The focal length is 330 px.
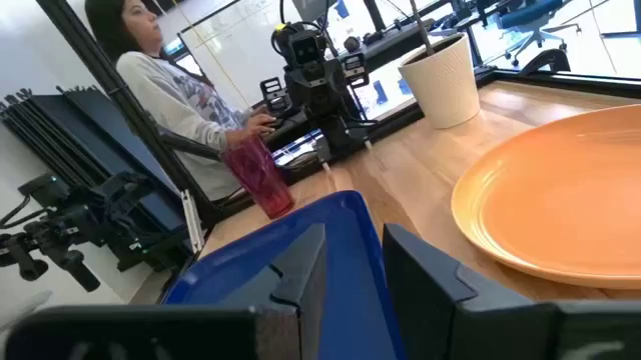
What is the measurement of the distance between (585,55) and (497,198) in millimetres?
3270

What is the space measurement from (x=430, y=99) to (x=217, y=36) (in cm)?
329.8

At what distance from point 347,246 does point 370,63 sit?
833 millimetres

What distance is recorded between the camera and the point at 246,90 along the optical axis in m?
3.475

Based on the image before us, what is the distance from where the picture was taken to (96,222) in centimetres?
76.7

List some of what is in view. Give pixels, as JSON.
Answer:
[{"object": "person", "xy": [175, 96]}]

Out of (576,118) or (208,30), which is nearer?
(576,118)

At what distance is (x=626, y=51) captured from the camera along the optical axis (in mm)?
2451

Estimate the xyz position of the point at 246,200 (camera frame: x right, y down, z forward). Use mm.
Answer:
(-189, 47, 799)

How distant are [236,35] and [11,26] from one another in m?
1.808

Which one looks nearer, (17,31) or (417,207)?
(417,207)

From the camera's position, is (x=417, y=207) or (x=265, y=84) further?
(x=265, y=84)

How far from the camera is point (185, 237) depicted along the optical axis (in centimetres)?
84.7

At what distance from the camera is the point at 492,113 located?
1.897 ft

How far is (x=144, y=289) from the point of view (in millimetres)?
3225

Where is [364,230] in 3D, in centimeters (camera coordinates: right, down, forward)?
(5.4, 6.6, 43.4)

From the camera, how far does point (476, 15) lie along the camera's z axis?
7.588 ft

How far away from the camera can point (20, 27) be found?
2689mm
